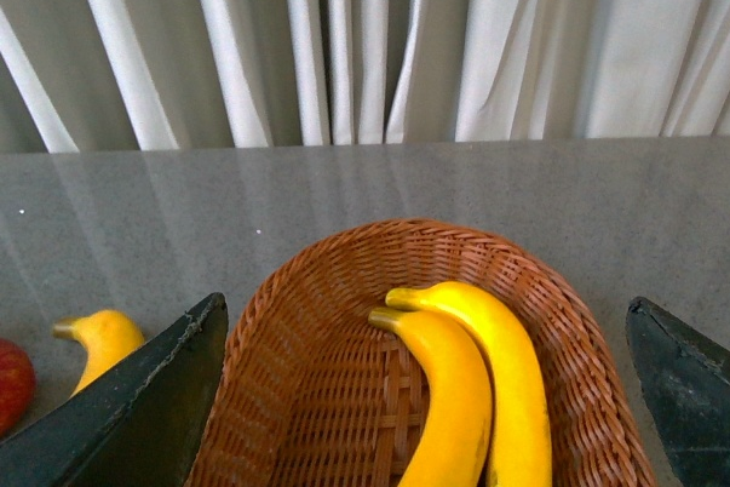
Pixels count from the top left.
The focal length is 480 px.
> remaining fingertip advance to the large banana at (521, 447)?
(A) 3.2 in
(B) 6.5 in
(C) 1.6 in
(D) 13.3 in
A
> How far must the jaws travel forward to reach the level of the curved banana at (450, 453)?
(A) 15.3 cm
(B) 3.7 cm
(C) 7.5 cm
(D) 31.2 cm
C
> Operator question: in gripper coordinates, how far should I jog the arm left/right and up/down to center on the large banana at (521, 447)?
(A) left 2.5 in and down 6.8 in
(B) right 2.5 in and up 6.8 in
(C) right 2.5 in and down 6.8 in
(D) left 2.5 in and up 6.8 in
C
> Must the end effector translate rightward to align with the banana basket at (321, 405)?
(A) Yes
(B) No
B
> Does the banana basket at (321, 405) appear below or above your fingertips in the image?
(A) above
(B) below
B
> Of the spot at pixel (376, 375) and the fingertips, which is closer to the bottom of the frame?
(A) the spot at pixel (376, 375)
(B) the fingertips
A
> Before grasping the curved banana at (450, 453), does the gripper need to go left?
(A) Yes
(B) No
B
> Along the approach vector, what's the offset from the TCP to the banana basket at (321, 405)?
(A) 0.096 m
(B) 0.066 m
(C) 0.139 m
C
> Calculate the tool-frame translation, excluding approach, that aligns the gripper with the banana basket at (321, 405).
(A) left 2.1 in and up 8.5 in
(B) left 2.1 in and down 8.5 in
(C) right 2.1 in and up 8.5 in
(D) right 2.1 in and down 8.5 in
B
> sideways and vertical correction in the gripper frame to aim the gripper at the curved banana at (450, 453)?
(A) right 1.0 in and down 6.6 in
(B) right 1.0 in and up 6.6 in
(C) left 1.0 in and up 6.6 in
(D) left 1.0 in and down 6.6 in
A
